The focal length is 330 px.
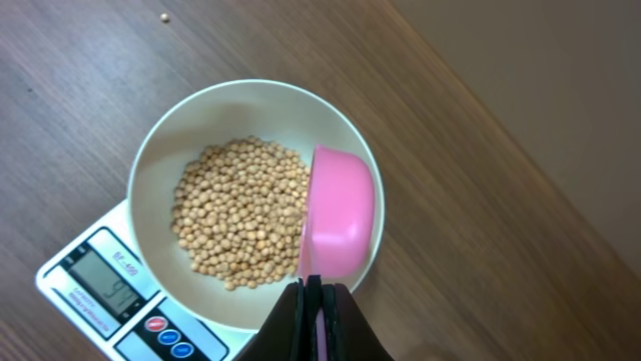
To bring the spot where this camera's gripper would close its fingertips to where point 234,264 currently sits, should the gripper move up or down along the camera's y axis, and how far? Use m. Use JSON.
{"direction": "down", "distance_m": 0.029}

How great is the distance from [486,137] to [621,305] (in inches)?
11.43

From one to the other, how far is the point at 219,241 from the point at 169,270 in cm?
4.6

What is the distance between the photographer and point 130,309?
0.25 m

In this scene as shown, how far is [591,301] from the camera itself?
1.371 feet

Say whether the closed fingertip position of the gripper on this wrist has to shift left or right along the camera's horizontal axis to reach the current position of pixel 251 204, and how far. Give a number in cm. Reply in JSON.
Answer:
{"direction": "left", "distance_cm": 5.1}

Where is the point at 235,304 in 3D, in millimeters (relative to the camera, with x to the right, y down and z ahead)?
(-56, 86, 225)

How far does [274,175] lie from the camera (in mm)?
268

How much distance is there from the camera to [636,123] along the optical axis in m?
0.33

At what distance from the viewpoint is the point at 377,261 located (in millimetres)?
339

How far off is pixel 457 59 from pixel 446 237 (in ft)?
0.75

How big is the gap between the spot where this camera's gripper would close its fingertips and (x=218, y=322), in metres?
0.12

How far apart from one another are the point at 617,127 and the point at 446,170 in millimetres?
180

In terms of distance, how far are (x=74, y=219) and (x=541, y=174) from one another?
1.764 feet

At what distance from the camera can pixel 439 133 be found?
15.81 inches

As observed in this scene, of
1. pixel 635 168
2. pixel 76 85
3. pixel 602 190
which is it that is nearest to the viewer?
pixel 76 85

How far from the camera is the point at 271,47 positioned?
357mm

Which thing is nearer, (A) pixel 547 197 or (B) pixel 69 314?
(B) pixel 69 314

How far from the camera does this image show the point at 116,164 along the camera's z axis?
284mm

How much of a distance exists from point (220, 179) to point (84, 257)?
4.66 inches

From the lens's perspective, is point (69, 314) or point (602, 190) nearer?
point (69, 314)

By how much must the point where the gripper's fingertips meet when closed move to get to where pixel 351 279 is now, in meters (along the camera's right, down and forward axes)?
(0.023, 0.033, 0.128)

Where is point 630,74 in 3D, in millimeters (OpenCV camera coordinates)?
(302, -101, 311)

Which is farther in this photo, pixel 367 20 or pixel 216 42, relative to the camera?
pixel 367 20

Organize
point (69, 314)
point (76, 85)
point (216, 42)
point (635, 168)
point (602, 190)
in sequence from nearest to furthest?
point (69, 314), point (76, 85), point (216, 42), point (635, 168), point (602, 190)

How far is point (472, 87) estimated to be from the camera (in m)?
0.43

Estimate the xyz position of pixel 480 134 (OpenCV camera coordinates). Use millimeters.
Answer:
(213, -59, 422)
